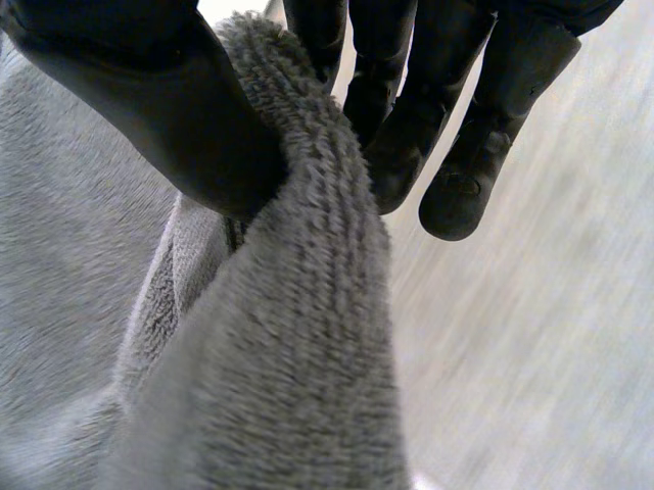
What is the true 3D distance from the spot at pixel x=606, y=449 to the spot at pixel x=484, y=470? 13.9 centimetres
How far into the scene is the spot at pixel x=535, y=455, counting from the camera? 48.2 centimetres
Tell me which of the spot at pixel x=413, y=463 and the spot at pixel x=592, y=362 sits nearer to the lens. the spot at pixel x=592, y=362
